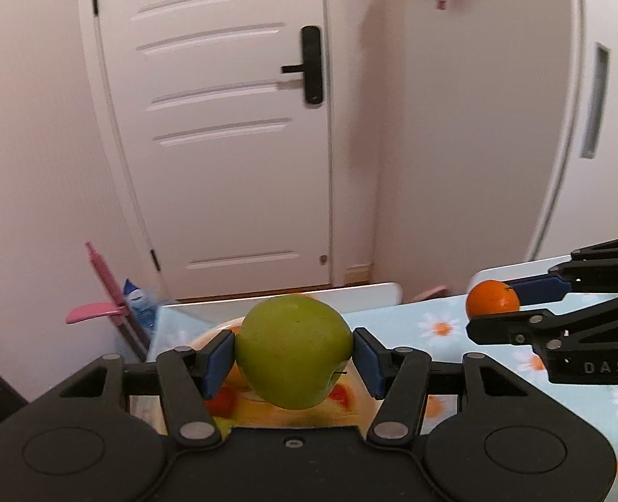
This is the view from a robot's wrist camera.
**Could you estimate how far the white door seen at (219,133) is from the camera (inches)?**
It's about 42.0 inches away.

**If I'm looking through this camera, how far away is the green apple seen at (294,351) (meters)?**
Somewhere near 0.124 meters.

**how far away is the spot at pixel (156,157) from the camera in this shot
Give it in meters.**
Looks like 1.074 meters.

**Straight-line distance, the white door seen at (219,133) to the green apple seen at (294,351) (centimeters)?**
Around 108.7 centimeters.

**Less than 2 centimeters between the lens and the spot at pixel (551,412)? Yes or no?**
no

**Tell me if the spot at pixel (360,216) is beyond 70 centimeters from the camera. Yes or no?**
yes

